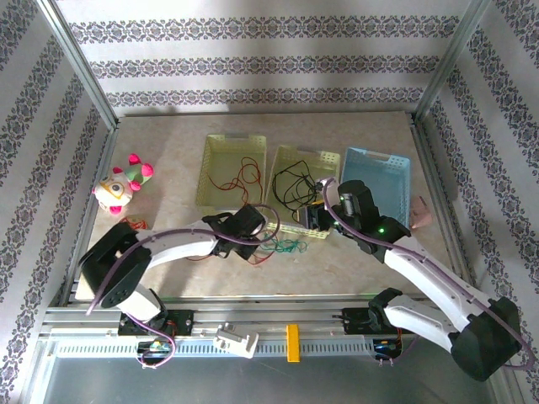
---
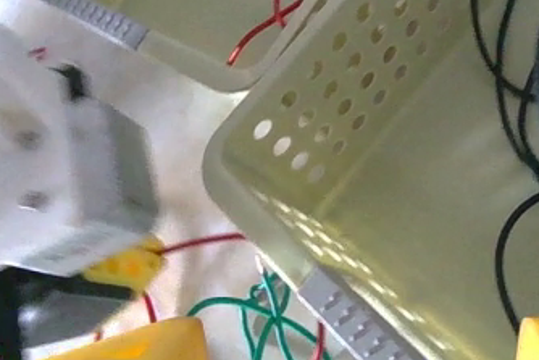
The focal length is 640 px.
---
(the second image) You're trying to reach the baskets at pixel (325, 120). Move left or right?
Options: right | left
left
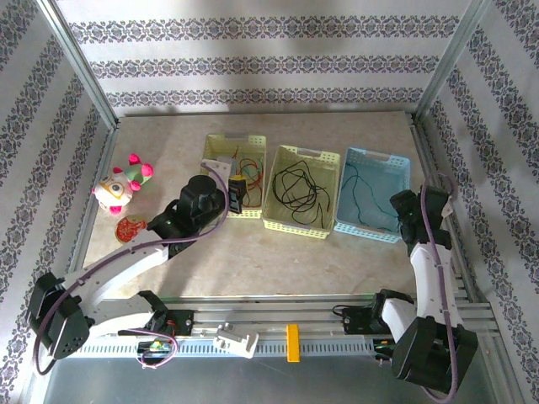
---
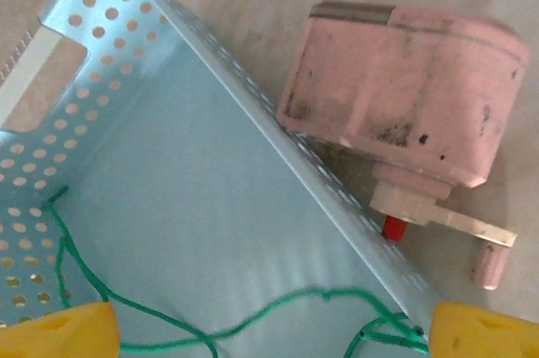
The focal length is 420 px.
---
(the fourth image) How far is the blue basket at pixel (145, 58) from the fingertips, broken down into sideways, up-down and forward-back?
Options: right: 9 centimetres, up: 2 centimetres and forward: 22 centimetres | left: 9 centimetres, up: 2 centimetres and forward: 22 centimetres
left: 9 centimetres, up: 2 centimetres and forward: 22 centimetres
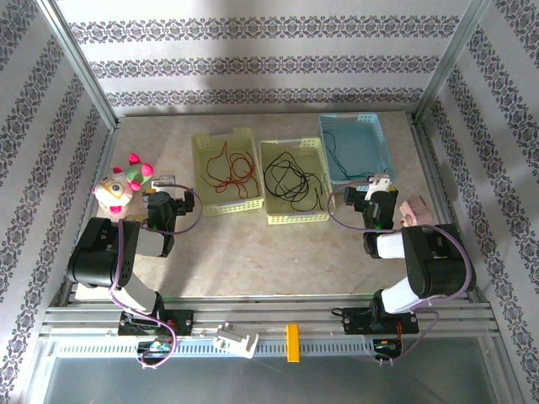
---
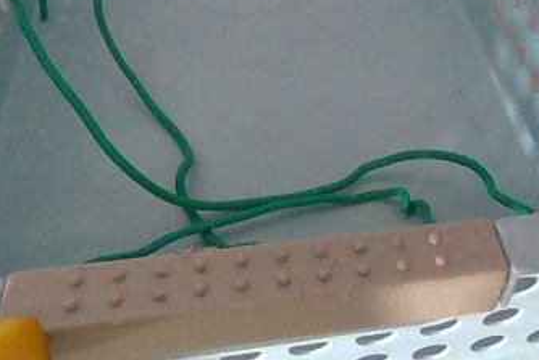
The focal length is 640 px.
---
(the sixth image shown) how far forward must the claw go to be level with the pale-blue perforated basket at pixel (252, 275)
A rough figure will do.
2 centimetres
